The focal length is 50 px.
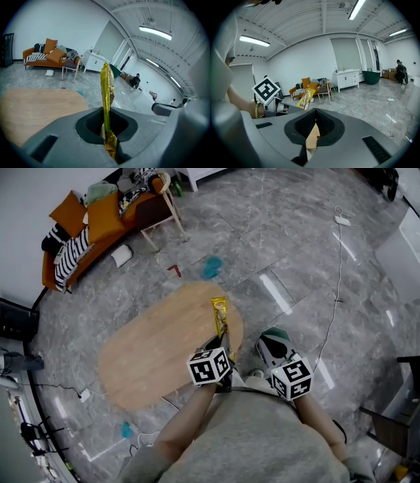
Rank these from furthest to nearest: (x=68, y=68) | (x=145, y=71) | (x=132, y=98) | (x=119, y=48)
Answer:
(x=145, y=71), (x=119, y=48), (x=132, y=98), (x=68, y=68)

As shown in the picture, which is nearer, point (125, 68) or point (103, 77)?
point (103, 77)

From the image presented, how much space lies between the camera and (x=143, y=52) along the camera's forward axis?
305.3 cm

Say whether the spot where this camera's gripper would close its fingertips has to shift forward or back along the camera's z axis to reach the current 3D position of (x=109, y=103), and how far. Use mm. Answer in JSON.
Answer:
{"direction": "back", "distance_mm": 20}

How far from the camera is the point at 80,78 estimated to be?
1.455m

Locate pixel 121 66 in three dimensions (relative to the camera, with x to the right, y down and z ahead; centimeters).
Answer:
(132.6, -125.7, 378.4)

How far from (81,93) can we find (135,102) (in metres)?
1.925

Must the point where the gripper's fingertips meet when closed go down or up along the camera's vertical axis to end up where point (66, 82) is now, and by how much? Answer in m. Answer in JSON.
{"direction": "up", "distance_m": 0.049}

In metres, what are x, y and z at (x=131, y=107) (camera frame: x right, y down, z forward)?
(0.951, 0.878, 1.492)

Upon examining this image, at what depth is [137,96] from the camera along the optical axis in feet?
5.401

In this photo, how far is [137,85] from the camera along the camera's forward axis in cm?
333.8

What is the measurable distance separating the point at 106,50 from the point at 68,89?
264.5cm

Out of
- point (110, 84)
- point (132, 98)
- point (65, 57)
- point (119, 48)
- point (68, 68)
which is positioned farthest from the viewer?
point (119, 48)

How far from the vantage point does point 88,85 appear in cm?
139.6

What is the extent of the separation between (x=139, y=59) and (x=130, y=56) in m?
1.281

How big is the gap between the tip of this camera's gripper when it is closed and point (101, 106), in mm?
1045

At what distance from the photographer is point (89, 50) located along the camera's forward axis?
5.661 feet

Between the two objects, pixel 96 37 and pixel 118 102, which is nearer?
pixel 118 102

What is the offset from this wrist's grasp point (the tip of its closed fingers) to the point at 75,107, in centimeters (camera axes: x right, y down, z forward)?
(-26.7, 16.9, 25.6)

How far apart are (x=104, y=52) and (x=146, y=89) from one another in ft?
16.220

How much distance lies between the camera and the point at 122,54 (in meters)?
3.230

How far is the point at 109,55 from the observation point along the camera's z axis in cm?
268.5

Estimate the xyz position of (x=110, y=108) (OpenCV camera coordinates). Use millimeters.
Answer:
(11, 49, 86)

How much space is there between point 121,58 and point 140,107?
11.130ft

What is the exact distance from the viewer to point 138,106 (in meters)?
1.566

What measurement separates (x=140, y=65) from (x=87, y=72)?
520.5 cm
